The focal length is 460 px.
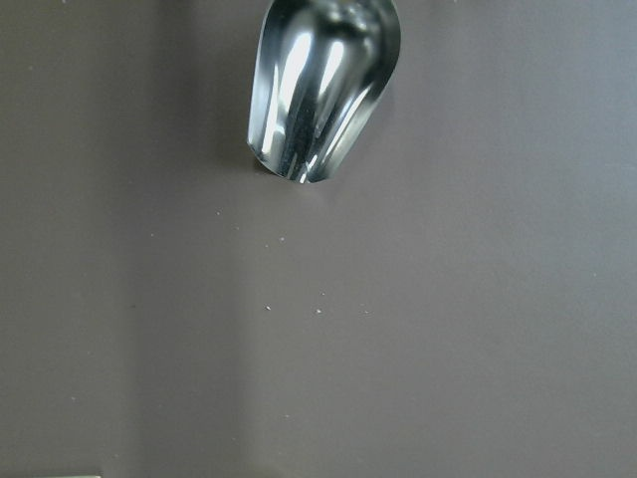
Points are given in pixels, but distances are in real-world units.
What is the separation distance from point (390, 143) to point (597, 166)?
6.58 inches

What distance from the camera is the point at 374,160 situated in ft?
1.198

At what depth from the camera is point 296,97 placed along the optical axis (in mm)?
337

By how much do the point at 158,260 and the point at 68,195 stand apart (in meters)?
0.087

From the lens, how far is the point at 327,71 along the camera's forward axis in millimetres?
336

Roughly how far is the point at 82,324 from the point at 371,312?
23.2 cm

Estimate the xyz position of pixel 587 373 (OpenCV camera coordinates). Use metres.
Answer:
(0.218, 0.111, 0.374)

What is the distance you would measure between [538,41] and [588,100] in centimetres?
6.1

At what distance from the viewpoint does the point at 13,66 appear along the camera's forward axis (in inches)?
14.11

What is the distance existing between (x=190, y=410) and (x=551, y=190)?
13.37 inches

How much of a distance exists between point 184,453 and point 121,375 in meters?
0.081

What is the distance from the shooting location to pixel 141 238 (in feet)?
1.198

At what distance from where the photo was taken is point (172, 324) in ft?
1.208

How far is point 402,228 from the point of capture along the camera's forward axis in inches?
14.47

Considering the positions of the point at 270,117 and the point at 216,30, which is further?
the point at 216,30

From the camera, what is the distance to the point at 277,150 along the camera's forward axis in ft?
1.135

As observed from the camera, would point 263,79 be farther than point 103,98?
No

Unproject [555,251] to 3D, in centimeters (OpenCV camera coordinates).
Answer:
(19.0, 1.1, 37.0)

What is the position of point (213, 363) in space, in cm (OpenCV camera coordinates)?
(-8.5, 10.2, 37.0)

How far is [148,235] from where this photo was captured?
365mm
